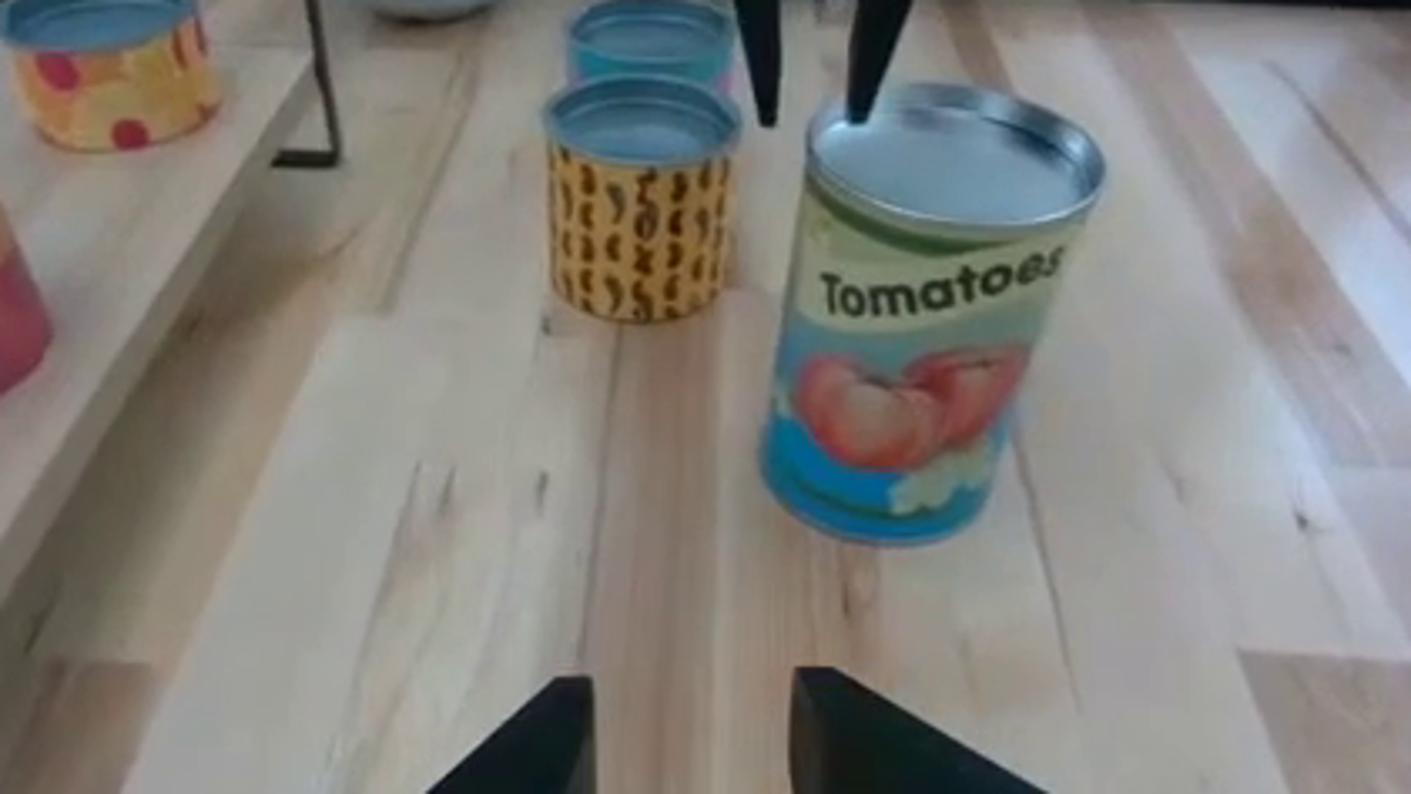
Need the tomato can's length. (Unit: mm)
115

